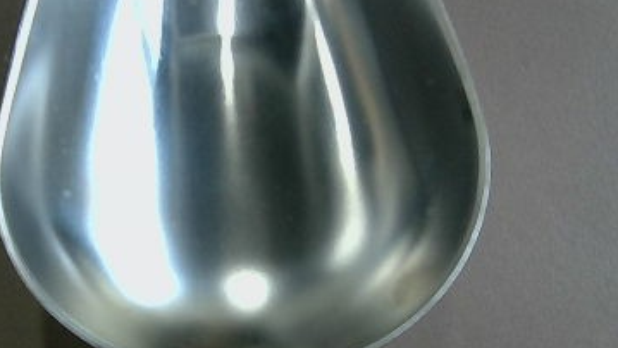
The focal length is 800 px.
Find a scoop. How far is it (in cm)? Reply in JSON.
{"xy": [241, 157], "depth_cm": 18.1}
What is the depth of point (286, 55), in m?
0.19
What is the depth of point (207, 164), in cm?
18.0
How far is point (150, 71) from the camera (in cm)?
18.5
